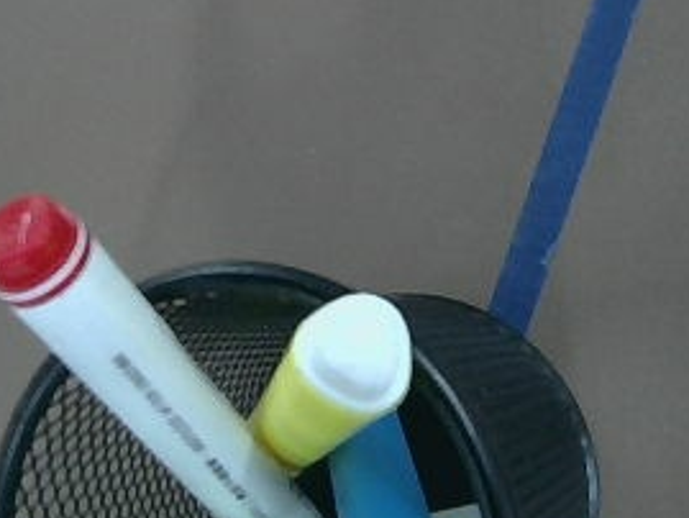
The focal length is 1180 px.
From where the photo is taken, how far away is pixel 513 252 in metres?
0.272

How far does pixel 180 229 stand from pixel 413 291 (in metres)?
0.064

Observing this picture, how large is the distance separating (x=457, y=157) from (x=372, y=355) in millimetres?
126

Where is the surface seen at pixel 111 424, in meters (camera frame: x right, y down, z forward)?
(-0.045, 0.032, 0.231)

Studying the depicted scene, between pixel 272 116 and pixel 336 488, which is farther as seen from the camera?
pixel 272 116

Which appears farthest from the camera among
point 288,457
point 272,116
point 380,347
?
point 272,116

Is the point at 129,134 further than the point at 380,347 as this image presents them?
Yes

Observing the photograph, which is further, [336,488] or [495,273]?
[495,273]

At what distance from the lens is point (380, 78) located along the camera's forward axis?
0.284 meters

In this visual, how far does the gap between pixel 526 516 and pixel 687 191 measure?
0.309 ft

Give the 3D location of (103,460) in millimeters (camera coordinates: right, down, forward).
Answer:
(-46, 38, 228)

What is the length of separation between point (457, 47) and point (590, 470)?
3.93 inches

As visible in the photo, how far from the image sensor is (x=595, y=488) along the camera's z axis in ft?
0.858

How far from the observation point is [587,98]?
0.267 m

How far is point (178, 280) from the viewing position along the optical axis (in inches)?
8.66

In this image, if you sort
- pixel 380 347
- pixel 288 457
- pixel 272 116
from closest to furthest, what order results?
1. pixel 380 347
2. pixel 288 457
3. pixel 272 116

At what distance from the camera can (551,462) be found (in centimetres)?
23.3

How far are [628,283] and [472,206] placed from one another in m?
0.039

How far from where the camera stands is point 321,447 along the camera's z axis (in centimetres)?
19.2

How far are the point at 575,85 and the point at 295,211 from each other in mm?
74

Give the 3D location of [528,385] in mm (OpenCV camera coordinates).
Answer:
(37, 25, 246)

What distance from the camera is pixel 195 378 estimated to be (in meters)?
0.194

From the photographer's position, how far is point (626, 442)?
0.263 meters
